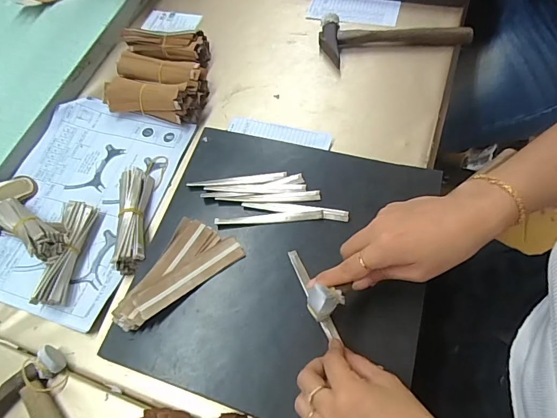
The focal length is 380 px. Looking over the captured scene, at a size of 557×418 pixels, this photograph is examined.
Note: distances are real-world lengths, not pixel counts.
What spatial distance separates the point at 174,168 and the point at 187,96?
0.097m

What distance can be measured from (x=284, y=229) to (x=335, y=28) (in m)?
0.338

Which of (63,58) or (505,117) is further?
(505,117)

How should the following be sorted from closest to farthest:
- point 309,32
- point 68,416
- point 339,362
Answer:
point 339,362, point 68,416, point 309,32

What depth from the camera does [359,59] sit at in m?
0.569

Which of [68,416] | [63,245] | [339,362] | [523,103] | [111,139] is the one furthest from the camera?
[523,103]

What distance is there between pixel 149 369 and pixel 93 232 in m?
0.194

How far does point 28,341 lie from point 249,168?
31.8 cm

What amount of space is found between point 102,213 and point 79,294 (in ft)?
0.344

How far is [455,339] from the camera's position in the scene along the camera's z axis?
43.7cm

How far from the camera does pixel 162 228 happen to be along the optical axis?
0.446 m

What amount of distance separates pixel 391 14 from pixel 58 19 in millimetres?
543

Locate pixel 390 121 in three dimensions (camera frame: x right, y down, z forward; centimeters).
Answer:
(15.0, -11.7, 51.4)

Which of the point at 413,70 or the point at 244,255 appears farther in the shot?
the point at 413,70

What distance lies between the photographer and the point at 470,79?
2.155ft

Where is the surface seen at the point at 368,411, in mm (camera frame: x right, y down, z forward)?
(65, 147, 279)

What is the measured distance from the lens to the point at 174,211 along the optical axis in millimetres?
453

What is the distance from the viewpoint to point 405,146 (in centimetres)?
49.4

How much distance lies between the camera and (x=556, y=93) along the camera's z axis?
648mm

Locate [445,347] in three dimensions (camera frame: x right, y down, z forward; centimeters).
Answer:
(18.9, 15.8, 43.6)

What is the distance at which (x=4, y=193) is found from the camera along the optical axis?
1.634 feet

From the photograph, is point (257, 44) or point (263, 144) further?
point (257, 44)

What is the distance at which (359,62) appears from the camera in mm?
566
